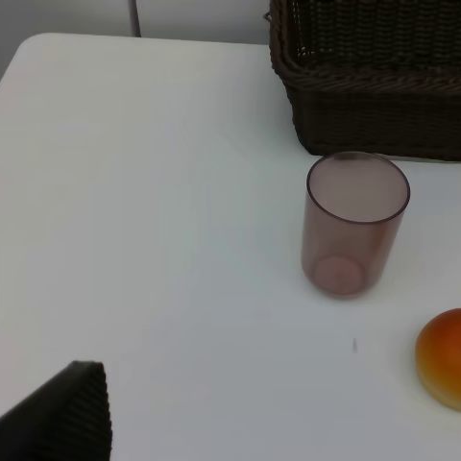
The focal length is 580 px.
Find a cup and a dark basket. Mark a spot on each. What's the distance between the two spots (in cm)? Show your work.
Cup: at (356, 189), depth ≈ 43.5 cm
Dark basket: at (459, 81), depth ≈ 46.9 cm
Offset in the image plane ≈ 12.4 cm
Depth offset = 46.9 − 43.5 = 3.4 cm
Straight-line distance = √(offset in the image plane² + depth offset²) = √(12.4² + 3.4²) = 12.9 cm
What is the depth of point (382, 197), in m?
0.42
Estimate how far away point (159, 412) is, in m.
0.39
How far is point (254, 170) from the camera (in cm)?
54.7
